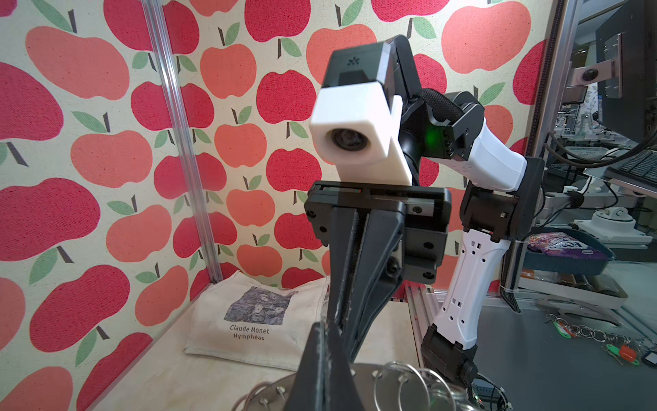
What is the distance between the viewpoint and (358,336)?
5.21 inches

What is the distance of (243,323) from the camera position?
59.1 cm

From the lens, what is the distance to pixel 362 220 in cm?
15.9

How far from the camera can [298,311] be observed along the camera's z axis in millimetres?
598

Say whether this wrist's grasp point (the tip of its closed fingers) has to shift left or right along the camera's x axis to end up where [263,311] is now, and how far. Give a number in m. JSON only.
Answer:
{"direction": "left", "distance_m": 0.157}

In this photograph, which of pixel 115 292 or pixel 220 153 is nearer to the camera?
pixel 115 292

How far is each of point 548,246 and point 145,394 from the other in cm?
112.5

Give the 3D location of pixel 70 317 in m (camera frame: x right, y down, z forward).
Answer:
(-0.556, 0.239, 0.504)

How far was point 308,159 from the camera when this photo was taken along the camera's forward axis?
0.72 m

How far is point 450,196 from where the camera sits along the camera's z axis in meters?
0.15

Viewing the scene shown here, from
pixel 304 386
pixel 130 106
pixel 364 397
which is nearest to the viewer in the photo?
pixel 304 386

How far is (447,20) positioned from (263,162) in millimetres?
603

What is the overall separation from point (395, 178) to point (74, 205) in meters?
0.71

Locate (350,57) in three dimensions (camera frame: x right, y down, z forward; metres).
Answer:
(0.012, -0.061, 0.105)

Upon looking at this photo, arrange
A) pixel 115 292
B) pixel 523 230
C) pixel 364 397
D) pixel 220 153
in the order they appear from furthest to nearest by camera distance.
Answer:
pixel 220 153 > pixel 115 292 > pixel 523 230 > pixel 364 397

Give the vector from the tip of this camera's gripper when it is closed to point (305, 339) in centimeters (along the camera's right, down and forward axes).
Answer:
(-4.3, 26.8, 47.0)

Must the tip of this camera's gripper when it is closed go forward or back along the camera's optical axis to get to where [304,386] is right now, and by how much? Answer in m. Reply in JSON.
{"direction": "back", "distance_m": 0.031}

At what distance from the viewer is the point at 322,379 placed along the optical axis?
0.07 meters

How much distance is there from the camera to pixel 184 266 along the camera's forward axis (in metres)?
0.80

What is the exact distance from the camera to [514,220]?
0.37 metres

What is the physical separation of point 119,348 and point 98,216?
32.4 centimetres

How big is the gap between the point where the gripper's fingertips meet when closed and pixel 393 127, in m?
0.10

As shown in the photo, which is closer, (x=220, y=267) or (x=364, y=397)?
(x=364, y=397)

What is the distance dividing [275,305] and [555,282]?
0.84 m

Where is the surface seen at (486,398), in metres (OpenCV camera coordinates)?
(0.331, 0.374, 0.467)

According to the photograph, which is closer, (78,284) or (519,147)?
(78,284)

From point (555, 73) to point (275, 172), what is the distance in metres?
0.74
